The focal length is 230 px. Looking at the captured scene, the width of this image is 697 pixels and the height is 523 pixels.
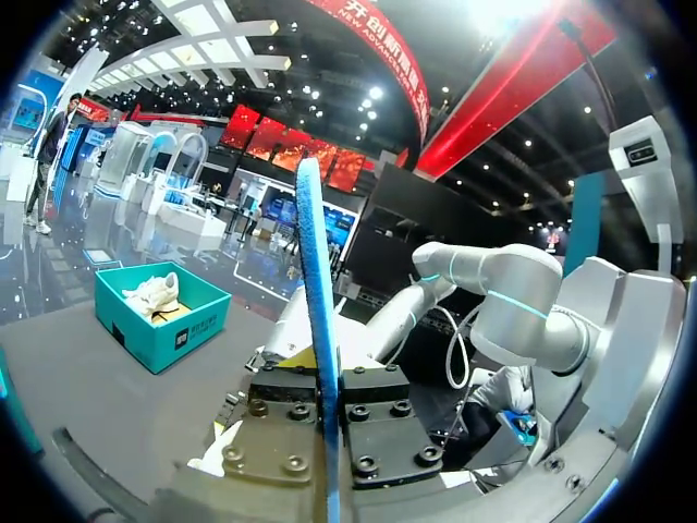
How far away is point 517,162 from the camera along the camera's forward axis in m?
4.184

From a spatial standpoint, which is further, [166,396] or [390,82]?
[390,82]

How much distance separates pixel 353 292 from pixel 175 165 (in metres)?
5.539

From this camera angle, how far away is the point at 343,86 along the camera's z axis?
4.535 meters

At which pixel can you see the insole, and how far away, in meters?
[315,272], 0.081 meters

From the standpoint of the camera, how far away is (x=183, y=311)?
68.1cm

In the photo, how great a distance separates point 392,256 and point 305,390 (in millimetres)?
2386

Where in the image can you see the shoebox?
(164,317)

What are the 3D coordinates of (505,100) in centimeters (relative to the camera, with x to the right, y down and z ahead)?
(295.1, -281.2, 250.5)

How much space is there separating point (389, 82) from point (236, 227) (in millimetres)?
5536

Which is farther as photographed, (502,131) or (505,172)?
(505,172)

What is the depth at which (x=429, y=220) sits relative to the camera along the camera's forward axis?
2.245 m

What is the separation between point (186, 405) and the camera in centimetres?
34.3

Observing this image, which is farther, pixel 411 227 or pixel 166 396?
pixel 411 227

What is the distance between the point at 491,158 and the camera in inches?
182.60

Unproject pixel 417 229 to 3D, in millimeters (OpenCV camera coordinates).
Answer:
(873, -338, 2444)

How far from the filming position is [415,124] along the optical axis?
4.783 meters

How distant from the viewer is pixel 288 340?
40.4 centimetres

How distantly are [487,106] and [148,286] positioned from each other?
4.996 meters
